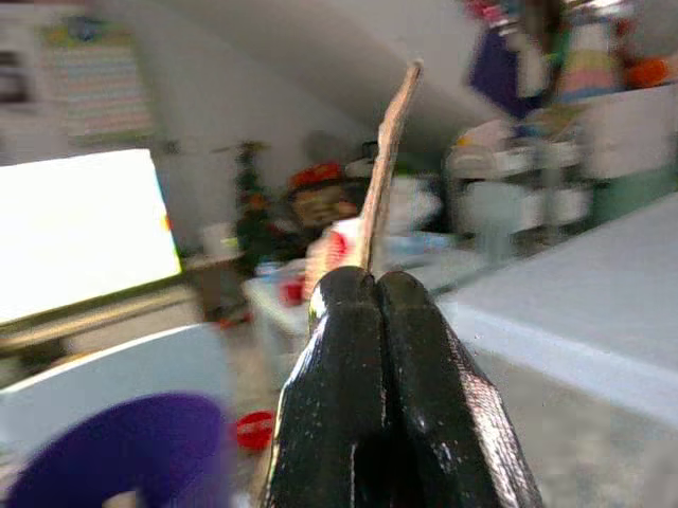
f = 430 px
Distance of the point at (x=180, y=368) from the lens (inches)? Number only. 32.8
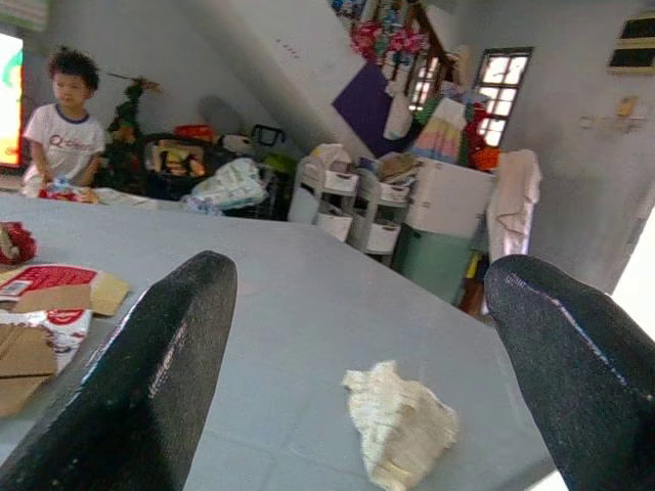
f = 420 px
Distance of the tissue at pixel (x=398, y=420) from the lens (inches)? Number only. 12.2
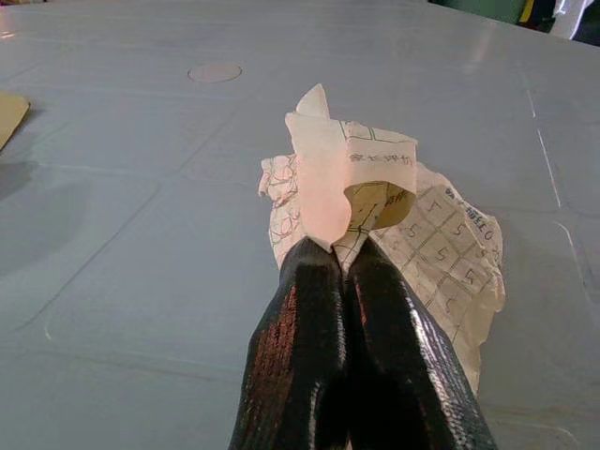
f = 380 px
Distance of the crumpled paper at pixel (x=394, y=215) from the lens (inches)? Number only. 3.5
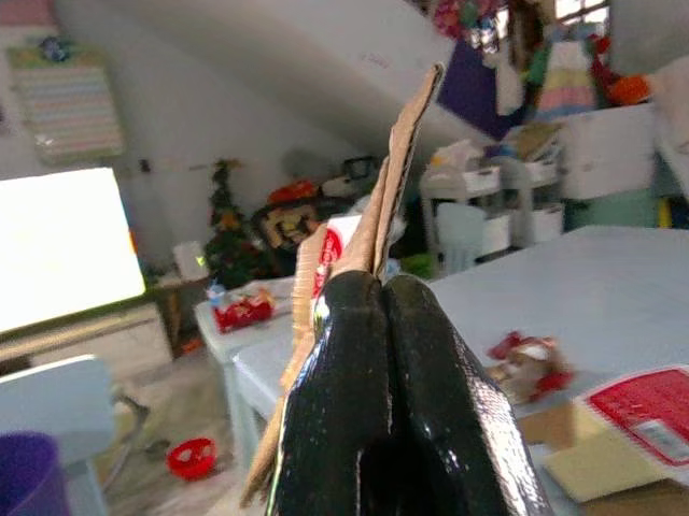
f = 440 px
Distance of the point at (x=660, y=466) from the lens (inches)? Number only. 9.4
